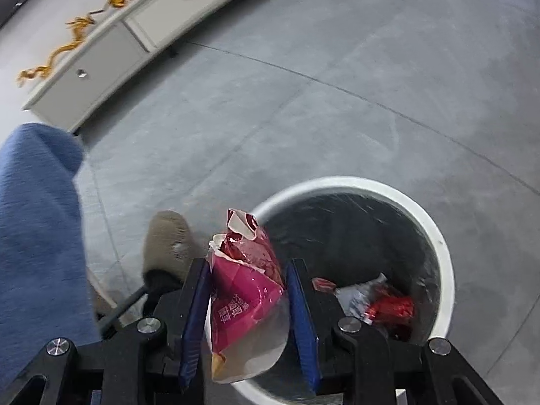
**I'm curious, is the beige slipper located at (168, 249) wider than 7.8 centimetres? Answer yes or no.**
yes

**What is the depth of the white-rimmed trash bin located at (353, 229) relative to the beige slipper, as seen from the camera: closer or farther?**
closer

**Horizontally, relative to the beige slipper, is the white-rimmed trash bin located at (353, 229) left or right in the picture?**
right

